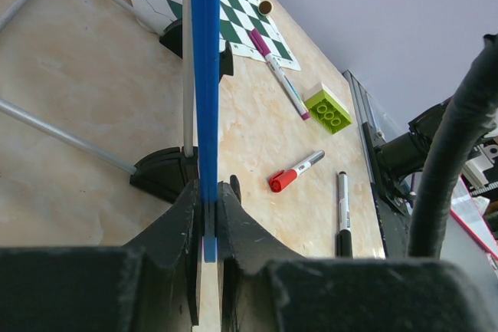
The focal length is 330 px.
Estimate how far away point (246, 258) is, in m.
0.068
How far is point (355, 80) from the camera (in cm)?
77.6
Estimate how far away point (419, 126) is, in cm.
49.3
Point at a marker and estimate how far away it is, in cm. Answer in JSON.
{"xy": [255, 36], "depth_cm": 45.1}
